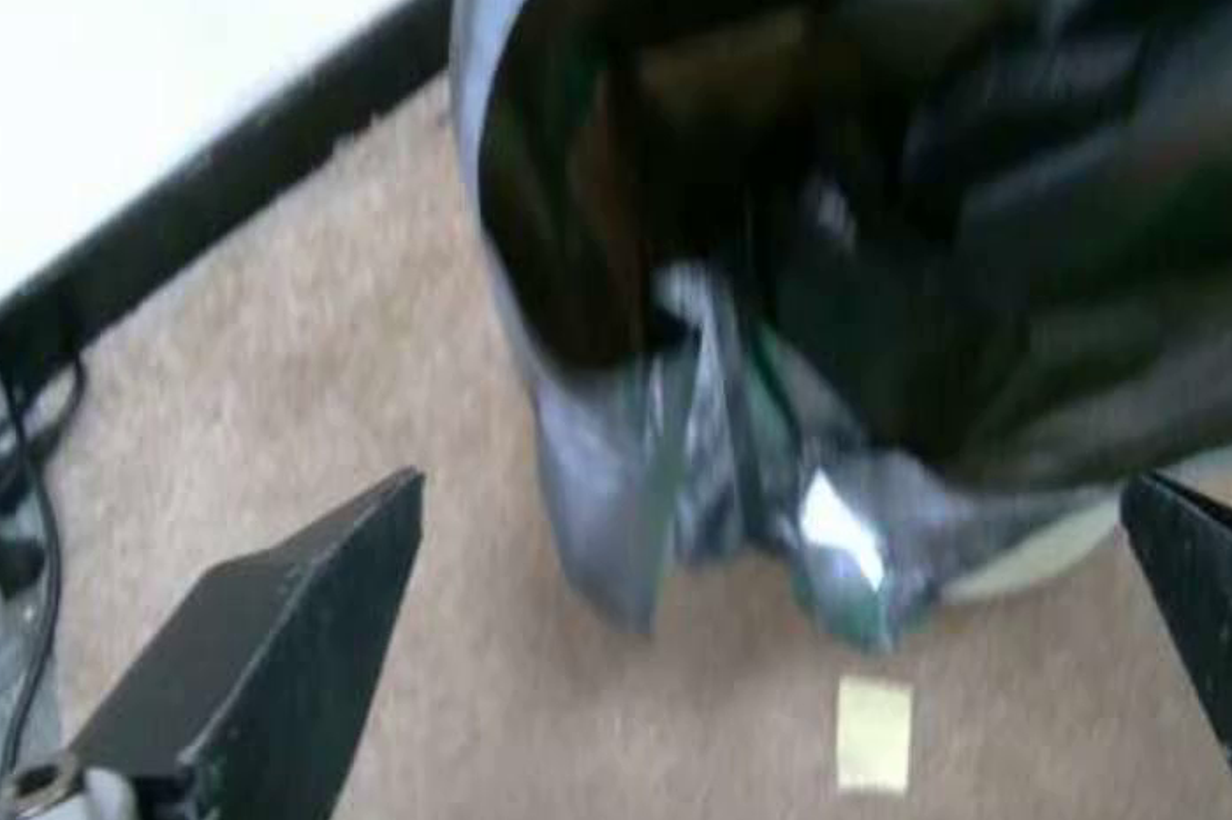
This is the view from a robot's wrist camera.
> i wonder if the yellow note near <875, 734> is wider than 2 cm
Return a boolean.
true
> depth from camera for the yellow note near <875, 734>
42.7 cm
